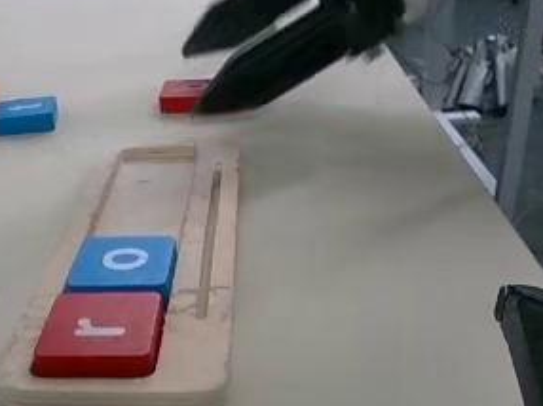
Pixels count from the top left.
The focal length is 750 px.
The blue block near (111,264) is how far from the camera? Roughly is fine.
222 millimeters.

Determine the physical width of the red block near (103,336). Roughly is fine.
31 millimeters.

Checking: how far is the red block near (103,336) from my camera right now? Roughly is fine.
190 millimeters.

